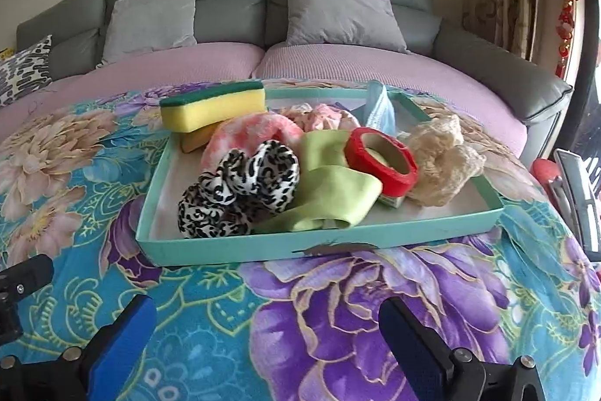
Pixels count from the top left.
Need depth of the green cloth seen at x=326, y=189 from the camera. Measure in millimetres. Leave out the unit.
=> 150
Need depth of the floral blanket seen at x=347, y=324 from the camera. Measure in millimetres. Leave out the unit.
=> 143
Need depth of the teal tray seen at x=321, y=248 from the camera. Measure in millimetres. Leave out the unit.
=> 171
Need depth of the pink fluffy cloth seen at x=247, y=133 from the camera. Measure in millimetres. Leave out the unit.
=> 198
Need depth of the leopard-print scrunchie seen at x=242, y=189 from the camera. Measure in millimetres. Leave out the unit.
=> 157
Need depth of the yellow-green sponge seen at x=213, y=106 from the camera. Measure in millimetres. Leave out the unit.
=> 222
